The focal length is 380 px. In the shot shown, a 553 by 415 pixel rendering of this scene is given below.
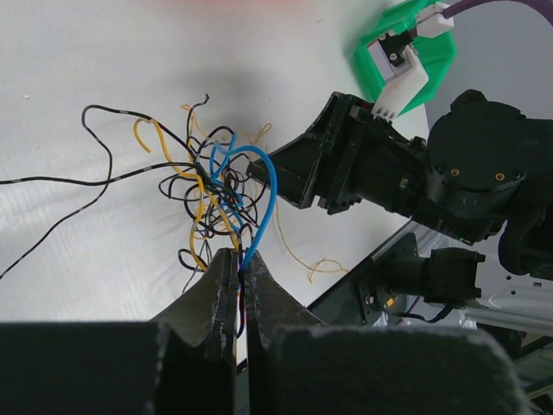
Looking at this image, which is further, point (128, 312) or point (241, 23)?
point (241, 23)

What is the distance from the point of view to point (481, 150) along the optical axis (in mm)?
232

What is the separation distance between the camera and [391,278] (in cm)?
61.4

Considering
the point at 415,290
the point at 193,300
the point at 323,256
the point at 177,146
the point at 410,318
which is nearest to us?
the point at 193,300

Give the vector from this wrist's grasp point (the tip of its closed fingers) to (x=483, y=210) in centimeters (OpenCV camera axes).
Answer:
(14.8, -1.8, 10.5)

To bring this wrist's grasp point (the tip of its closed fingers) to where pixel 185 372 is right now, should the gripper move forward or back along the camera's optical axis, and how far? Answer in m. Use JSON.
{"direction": "back", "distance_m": 0.105}

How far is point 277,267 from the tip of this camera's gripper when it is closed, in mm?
309

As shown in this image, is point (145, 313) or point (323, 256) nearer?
point (145, 313)

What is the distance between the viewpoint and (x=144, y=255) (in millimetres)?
329

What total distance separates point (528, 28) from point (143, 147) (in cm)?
69.1

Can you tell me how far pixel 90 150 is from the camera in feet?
0.971

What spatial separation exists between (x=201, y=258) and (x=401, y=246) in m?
0.415

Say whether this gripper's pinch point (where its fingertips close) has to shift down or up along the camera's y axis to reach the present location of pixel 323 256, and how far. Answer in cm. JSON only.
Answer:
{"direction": "down", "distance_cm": 4.7}

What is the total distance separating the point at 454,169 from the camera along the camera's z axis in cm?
23.5

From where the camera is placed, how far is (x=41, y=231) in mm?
269

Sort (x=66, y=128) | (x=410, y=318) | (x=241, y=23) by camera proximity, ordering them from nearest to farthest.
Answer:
1. (x=66, y=128)
2. (x=241, y=23)
3. (x=410, y=318)

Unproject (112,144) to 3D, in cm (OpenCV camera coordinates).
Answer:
(-14.0, -5.4, 31.0)

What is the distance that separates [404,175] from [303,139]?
0.291 ft

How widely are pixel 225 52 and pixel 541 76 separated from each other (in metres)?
0.588

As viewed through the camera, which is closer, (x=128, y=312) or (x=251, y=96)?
(x=128, y=312)

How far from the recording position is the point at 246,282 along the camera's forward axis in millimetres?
105

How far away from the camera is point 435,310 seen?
65.1 cm

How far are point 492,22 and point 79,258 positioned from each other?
77.7 centimetres

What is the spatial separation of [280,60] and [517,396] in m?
0.474

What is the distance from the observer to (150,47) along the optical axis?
337 mm

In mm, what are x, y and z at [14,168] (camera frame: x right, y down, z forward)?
(-191, -29, 256)

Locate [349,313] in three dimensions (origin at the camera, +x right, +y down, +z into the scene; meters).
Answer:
(0.106, 0.156, 0.558)
